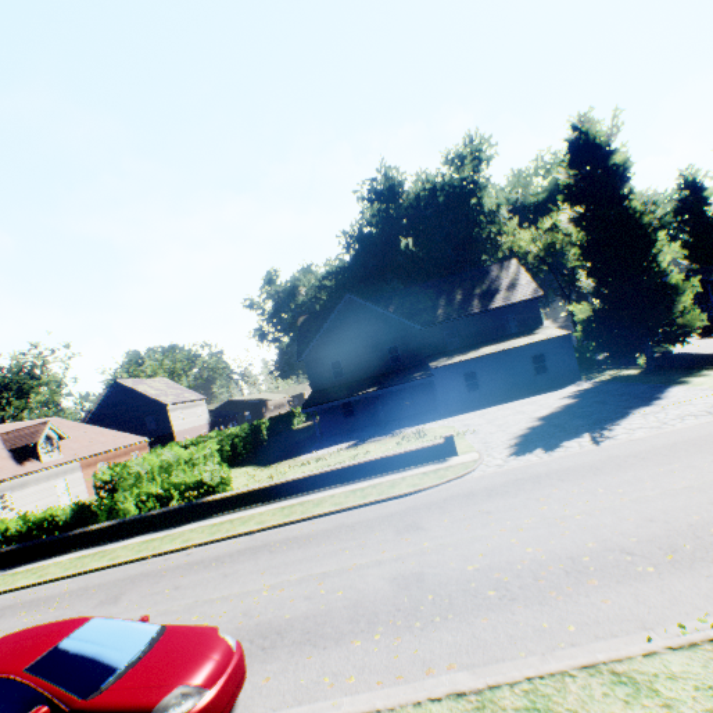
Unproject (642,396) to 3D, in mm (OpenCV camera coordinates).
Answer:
(13073, 1793, 19414)

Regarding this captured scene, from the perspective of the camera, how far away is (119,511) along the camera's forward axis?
758 inches

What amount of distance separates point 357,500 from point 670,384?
1639cm

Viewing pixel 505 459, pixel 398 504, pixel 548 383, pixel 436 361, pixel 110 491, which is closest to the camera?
pixel 398 504

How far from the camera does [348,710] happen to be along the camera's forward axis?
512 centimetres

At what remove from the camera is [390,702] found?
5061 mm

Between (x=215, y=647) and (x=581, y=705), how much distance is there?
15.0 feet

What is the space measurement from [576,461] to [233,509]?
42.7 ft

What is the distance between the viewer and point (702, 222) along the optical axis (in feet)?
198

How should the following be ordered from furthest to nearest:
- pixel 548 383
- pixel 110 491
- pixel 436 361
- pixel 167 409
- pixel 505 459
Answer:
pixel 167 409, pixel 436 361, pixel 548 383, pixel 110 491, pixel 505 459

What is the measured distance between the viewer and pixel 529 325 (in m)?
36.3

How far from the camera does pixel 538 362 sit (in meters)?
31.6

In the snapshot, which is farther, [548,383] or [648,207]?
[548,383]

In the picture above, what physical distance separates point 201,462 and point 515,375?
2253cm

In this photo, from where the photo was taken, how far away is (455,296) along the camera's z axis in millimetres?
39188

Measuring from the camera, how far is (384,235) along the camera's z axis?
178 feet

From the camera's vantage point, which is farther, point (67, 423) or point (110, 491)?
point (67, 423)

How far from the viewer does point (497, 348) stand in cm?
3222

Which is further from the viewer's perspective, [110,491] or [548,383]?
[548,383]

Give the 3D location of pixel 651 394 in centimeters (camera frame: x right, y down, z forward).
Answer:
(1334, 171, 1923)

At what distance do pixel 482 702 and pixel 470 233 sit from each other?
46.7m

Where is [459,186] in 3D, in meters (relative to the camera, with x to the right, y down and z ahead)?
(11.27, -18.26, 48.45)

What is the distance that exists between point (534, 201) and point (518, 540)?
6818 cm
